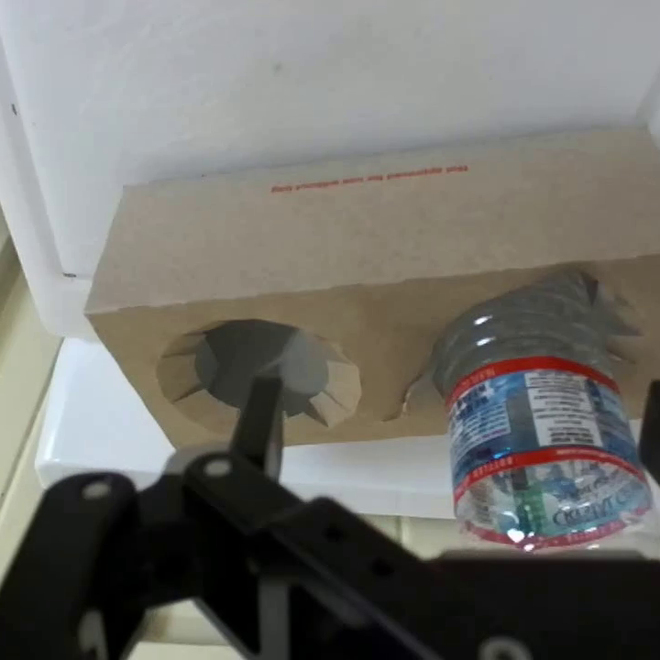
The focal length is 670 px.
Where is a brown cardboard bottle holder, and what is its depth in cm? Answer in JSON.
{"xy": [350, 250], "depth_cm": 24.5}
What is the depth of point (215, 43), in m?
0.248
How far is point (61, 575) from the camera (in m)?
0.089
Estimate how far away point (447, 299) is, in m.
0.240
